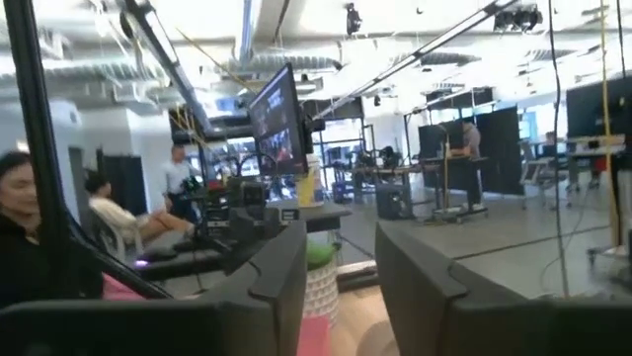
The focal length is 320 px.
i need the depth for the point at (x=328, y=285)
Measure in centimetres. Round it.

Around 64 centimetres.

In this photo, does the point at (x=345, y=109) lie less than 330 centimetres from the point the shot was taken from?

No

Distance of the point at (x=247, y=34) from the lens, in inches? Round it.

139 inches from the camera.

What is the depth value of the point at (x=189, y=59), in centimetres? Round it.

The camera is 400 centimetres from the point at (x=189, y=59).

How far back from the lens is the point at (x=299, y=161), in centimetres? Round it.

Maybe 107 centimetres.

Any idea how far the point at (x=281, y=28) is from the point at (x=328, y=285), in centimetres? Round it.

Best guess: 383 centimetres.

